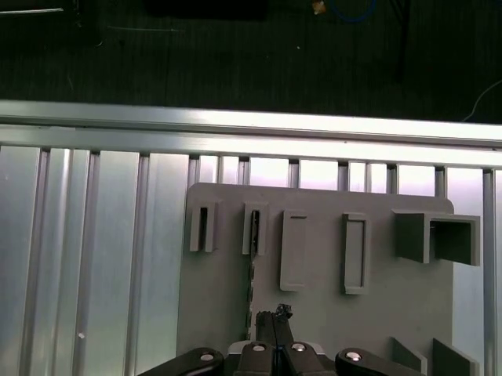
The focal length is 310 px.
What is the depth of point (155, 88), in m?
1.06
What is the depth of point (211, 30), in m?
1.08
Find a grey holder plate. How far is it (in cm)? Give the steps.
Location: (351, 258)
Edge pixels: (181, 269), (452, 286)
Size in the image = √((452 − 181)² + (286 − 269)²) = 272 px
Real size ≈ 20.8 cm
Depth = focal length × real size ÷ size in the image = 310 × 20.8 ÷ 272 = 23.7 cm
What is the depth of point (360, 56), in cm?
109.4
